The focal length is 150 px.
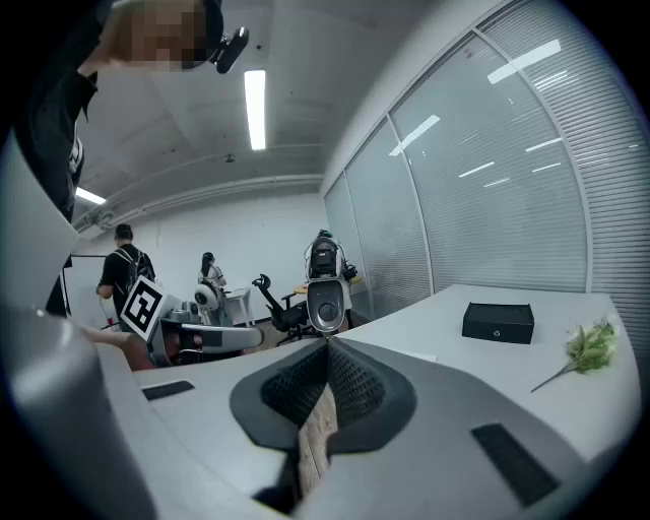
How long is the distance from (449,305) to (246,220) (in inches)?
134.32

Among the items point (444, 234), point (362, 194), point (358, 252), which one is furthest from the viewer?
point (358, 252)

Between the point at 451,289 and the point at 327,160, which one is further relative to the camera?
the point at 327,160

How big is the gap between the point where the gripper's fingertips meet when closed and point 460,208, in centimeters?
127.1

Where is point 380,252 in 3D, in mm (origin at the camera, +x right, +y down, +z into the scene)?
(651, -129, 1843)

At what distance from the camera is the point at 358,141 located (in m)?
1.707

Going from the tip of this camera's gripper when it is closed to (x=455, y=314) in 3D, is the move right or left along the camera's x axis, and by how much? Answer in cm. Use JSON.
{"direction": "right", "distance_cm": 61.4}

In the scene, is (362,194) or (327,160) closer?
(362,194)

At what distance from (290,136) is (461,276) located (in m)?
3.606

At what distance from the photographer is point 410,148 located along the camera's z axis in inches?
42.86

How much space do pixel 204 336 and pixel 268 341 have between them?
8.112ft

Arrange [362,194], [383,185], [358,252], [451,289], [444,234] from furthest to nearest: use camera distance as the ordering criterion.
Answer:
[358,252] > [362,194] > [383,185] > [444,234] > [451,289]

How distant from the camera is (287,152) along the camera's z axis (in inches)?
111.78

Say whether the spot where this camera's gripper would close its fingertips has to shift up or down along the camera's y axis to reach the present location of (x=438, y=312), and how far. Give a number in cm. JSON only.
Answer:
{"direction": "down", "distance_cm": 19.8}

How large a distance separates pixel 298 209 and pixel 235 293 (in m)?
2.130

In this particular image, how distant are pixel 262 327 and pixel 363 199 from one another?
286.5 centimetres

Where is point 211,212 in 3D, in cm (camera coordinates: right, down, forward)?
(-243.4, -105.5, 272.3)

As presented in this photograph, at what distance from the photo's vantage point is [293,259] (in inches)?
123.97

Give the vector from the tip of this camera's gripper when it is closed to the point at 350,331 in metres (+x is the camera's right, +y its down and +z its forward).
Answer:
(0.120, 0.280, 0.600)

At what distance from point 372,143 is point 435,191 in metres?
1.040

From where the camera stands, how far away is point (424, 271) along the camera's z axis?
4.173 feet

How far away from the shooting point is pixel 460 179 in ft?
2.591

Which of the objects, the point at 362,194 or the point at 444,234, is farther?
the point at 362,194

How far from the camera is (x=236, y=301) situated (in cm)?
265.8

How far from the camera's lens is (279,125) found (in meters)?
2.260

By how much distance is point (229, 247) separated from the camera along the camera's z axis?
9.261 ft

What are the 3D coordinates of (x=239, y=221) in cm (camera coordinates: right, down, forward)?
(-182.3, -84.6, 288.2)
